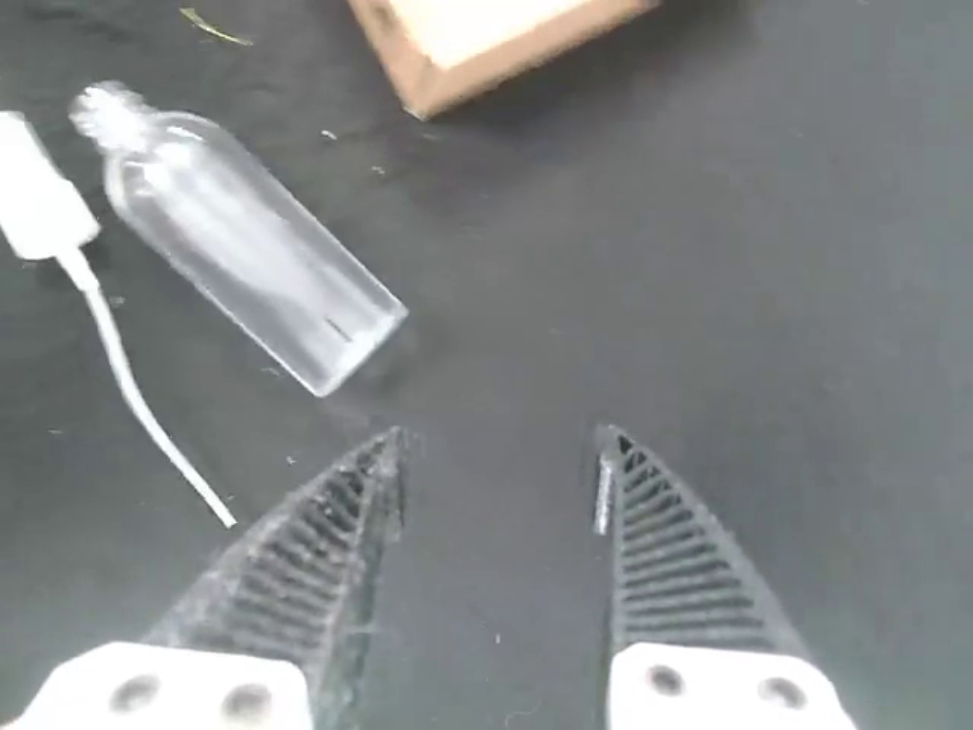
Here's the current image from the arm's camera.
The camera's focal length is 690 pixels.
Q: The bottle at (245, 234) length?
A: It's about 12.5 cm long.
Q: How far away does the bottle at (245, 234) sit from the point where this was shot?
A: I'd say 22.9 cm.
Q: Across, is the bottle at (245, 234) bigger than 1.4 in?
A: Yes.
